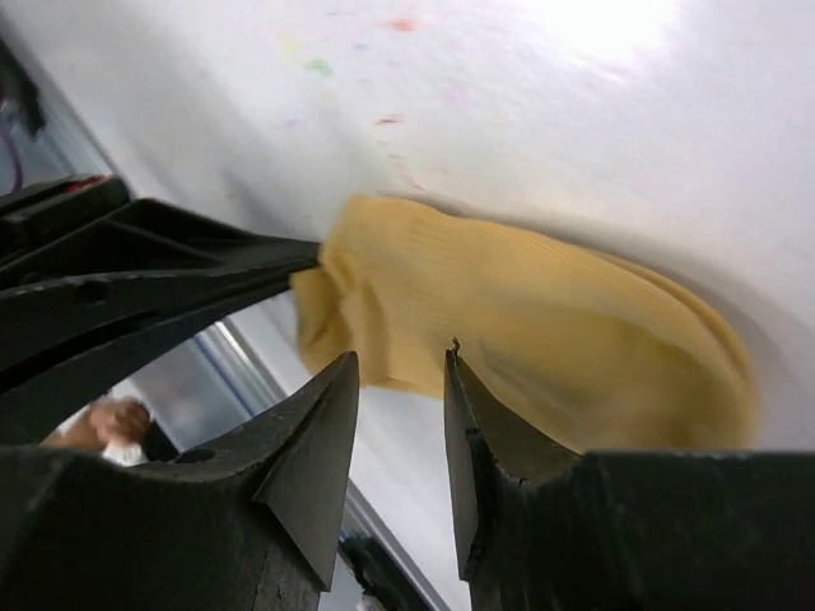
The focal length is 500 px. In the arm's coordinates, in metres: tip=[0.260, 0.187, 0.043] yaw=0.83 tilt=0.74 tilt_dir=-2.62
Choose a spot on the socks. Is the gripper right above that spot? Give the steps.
Socks: at (535, 331)
Spot straight below the gripper: (446, 329)
Gap right in the image ≈ 0.030 m
Gap up in the image ≈ 0.017 m
Image right, in the arm's axes = (cos(yaw), sin(yaw)) = (cos(0.83), sin(0.83)) = (0.675, 0.738)
Image up, in the arm's axes = (-sin(yaw), cos(yaw)) = (-0.738, 0.675)
Move = gap right · image right + gap up · image up = 0.030 · (0.675, 0.738) + 0.017 · (-0.738, 0.675) = (0.008, 0.034) m
Goal = tip + move = (0.260, 0.187) + (0.008, 0.034) = (0.268, 0.221) m
Length of the move = √(0.008² + 0.034²) = 0.035 m
Lined up (within 0.02 m)? 0.035 ≥ 0.02, so no
